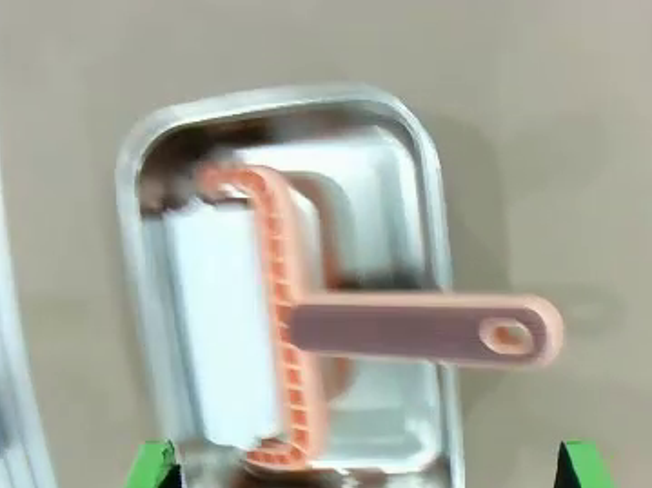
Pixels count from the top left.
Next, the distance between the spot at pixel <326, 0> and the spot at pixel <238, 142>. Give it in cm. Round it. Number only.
8
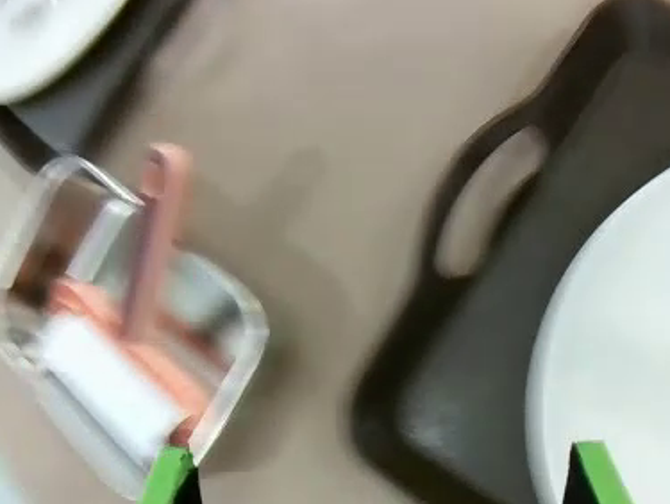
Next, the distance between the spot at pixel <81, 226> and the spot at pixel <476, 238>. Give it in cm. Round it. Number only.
25
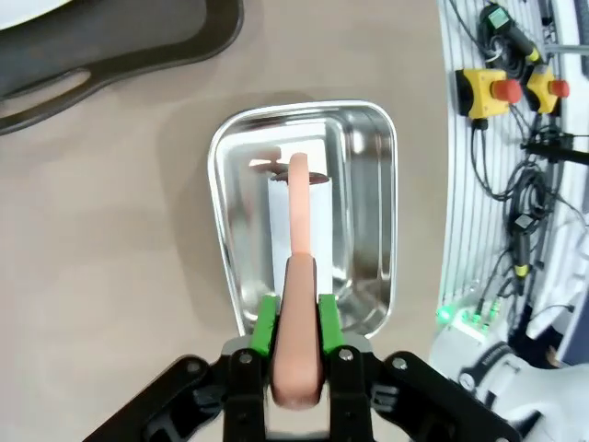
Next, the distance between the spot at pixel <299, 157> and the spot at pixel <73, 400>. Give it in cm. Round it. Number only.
29
